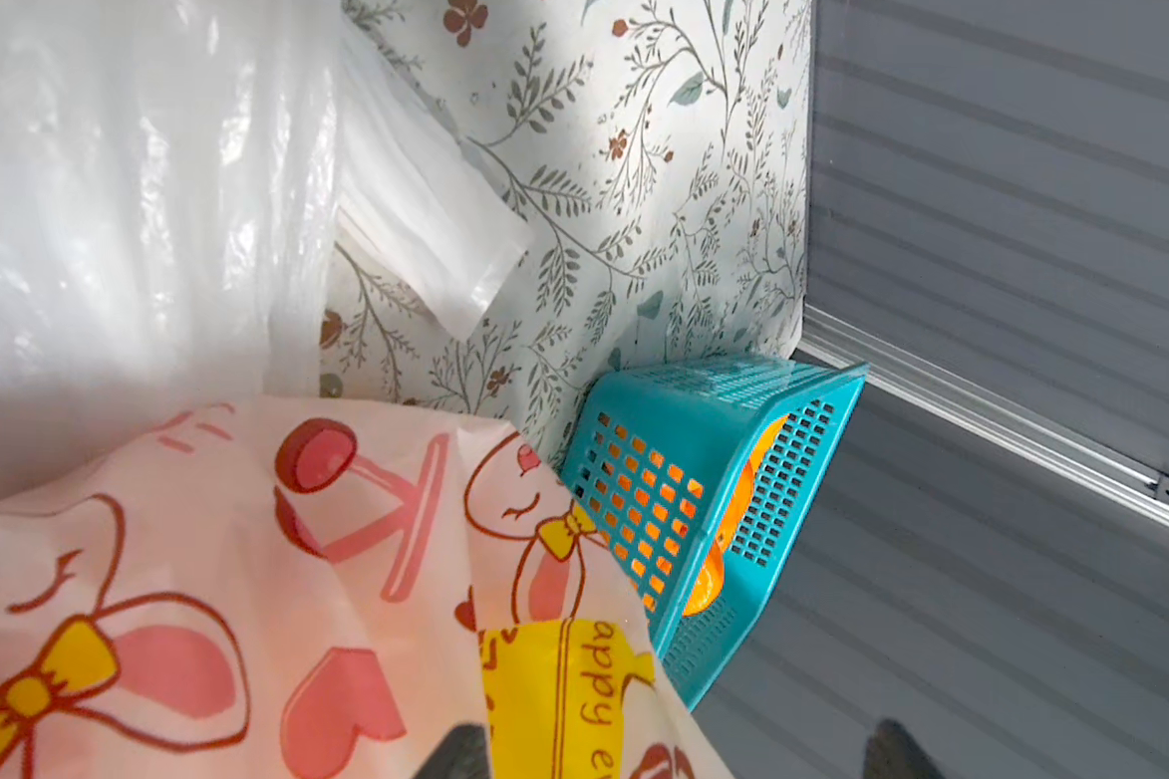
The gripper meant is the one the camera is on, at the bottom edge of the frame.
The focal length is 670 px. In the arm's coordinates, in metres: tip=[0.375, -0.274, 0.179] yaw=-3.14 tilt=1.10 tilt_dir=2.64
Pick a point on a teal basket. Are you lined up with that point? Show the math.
Teal basket: pixel (670, 426)
Going straight down, the gripper lands at: (68, 338)
Error right in the picture ≈ 0.147 m
Error up in the picture ≈ -0.174 m
Picture right, in the arm's axes = (cos(yaw), sin(yaw)) = (cos(-3.14), sin(-3.14)) = (-1.000, -0.002)
Picture up, in the arm's axes = (-sin(yaw), cos(yaw)) = (0.002, -1.000)
Move = error right * picture right + error up * picture up = 0.147 * (-1.000, -0.002) + (-0.174) * (0.002, -1.000) = (-0.147, 0.174) m
Goal = tip + move = (0.375, -0.274) + (-0.147, 0.174) = (0.228, -0.100) m
Length of the move = sqrt((-0.147)^2 + 0.174^2) = 0.228 m
Lined up (within 0.02 m)? 0.228 >= 0.02, so no
